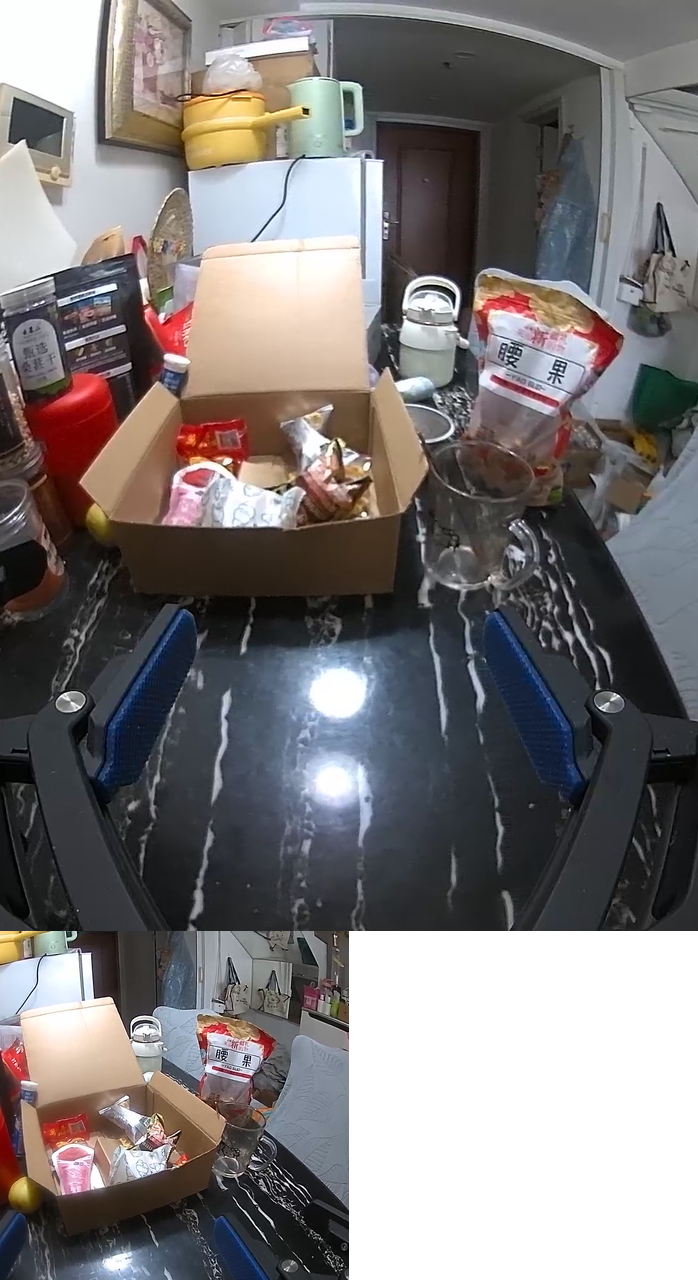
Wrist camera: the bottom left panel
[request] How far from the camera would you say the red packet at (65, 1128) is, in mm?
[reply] about 417mm
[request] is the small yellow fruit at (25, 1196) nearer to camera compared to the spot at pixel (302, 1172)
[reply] yes
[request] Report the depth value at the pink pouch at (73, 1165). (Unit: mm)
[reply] about 367mm
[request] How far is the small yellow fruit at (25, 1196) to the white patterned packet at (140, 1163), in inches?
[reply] about 6.6in
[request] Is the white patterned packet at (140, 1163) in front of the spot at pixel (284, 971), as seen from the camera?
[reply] yes
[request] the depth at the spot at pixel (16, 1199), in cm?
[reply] about 27.7cm
